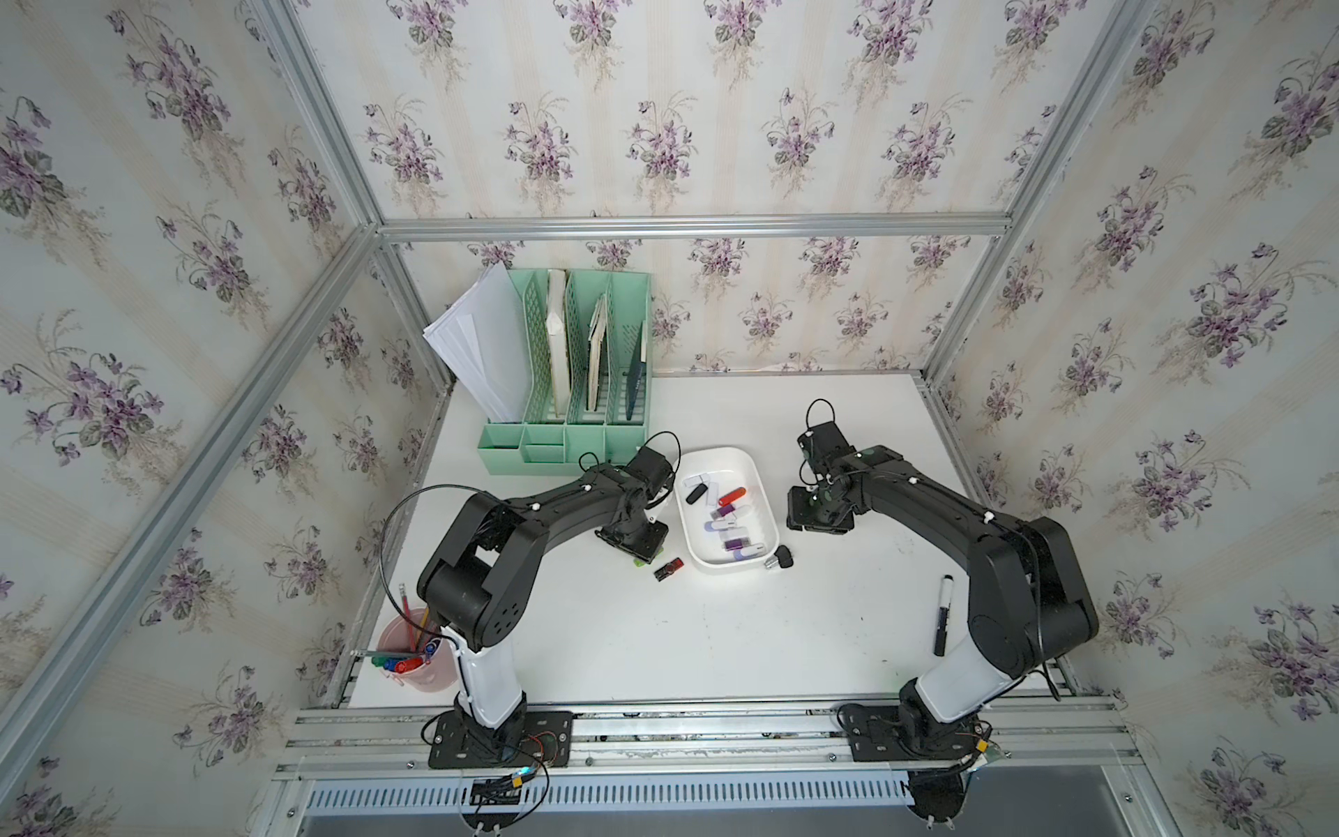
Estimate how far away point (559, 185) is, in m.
0.933
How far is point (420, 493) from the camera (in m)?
0.480
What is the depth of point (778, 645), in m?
0.849
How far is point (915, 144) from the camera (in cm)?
89.1
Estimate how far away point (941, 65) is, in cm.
80.1
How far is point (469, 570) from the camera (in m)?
0.508
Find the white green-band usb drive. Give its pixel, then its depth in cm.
(649, 612), 87.1 cm
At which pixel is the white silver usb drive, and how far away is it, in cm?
(573, 573), 91.3 cm
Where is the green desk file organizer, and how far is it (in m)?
(586, 343), 1.004 m
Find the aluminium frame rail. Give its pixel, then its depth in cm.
(388, 228), 96.0 cm
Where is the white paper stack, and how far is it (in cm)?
(483, 340), 96.7 cm
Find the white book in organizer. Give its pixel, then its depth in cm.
(556, 323), 94.0 cm
